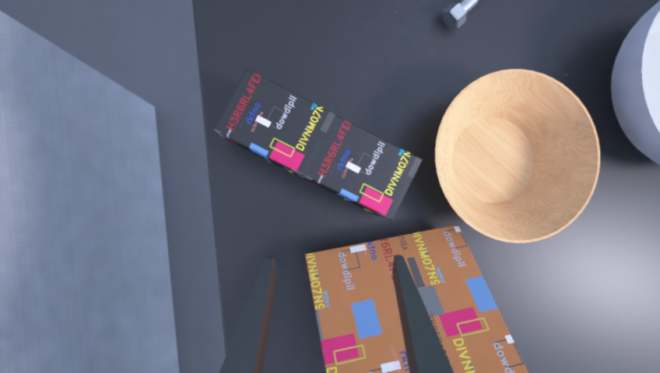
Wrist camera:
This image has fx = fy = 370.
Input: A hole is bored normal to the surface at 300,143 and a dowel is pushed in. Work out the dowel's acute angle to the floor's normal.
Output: 0 deg
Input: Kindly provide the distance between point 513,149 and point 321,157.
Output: 16.1 centimetres
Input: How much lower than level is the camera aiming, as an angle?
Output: 84 deg
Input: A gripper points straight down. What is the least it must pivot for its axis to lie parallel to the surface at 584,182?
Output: 36 deg
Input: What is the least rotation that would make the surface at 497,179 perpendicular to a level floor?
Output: 90 deg
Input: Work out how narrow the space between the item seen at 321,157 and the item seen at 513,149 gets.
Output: 1.2 centimetres
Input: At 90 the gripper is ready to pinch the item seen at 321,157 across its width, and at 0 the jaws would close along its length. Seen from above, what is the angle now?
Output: 27 deg
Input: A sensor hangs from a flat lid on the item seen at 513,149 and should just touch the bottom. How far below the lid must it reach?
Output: 3.4 centimetres
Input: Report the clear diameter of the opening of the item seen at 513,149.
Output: 11.7 centimetres
